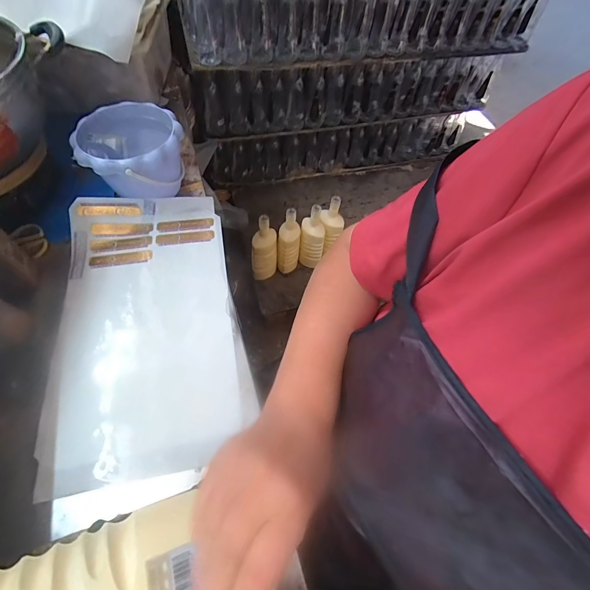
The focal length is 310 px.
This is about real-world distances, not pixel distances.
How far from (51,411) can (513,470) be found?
0.479 metres

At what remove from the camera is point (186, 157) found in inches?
23.99

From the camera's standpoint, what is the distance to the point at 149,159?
1.447 ft

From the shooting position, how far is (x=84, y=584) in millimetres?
204

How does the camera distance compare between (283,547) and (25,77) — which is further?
(25,77)

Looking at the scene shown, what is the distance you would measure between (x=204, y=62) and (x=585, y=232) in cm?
104.5

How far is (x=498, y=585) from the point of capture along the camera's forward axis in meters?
0.176

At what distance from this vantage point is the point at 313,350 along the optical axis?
299mm

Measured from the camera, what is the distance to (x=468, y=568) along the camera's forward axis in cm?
18.7

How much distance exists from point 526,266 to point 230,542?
23.1cm

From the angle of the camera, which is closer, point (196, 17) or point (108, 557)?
point (108, 557)

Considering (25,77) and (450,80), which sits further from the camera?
(450,80)

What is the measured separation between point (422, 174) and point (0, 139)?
1520 millimetres

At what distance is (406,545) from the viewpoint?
21.1cm

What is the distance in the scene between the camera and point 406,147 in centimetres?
151.2

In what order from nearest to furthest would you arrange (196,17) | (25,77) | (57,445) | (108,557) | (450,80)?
(108,557)
(57,445)
(25,77)
(196,17)
(450,80)

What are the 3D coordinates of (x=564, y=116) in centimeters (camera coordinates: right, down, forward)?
(14.3, -9.5, 16.3)

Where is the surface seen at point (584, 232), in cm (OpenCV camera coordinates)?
(14.1, -3.1, 15.0)

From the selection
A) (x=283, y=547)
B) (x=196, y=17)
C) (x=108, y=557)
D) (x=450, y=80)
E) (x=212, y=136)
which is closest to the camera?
(x=283, y=547)

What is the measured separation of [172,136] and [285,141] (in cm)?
88.6

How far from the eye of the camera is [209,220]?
0.525m

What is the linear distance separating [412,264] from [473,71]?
148.2 centimetres

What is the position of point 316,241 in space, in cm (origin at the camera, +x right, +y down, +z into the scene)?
(7.1, -17.9, 102.1)
